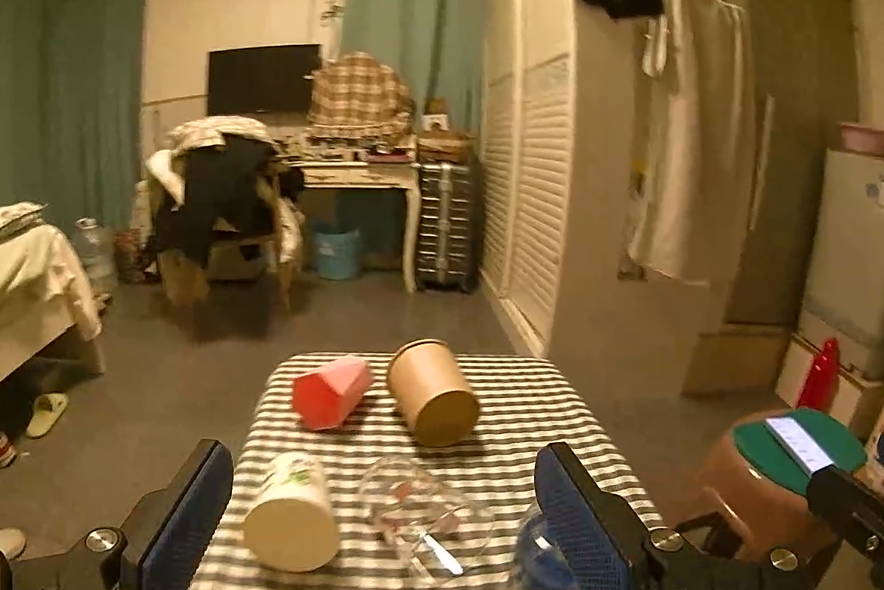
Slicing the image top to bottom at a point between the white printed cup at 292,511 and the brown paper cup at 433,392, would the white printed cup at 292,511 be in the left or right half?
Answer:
Left.
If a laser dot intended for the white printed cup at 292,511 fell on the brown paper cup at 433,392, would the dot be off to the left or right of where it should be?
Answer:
Right.
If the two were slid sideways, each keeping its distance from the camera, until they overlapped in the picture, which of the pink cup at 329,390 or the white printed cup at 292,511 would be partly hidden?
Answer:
The pink cup.
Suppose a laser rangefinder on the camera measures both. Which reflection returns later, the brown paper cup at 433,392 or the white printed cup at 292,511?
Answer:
The brown paper cup.
